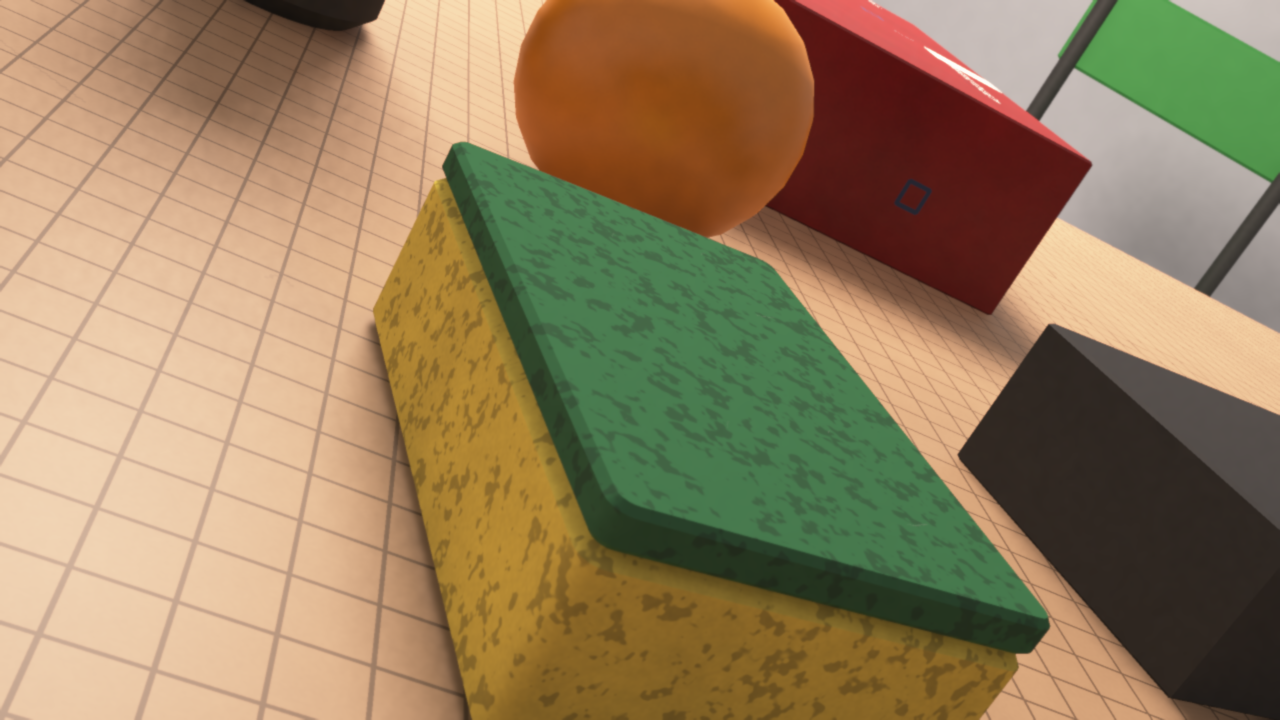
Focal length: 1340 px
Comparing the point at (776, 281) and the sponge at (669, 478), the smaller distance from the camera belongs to the sponge at (669, 478).
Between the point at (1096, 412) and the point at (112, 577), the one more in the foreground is the point at (112, 577).
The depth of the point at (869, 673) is 16.1 cm.
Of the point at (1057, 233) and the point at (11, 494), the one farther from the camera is the point at (1057, 233).
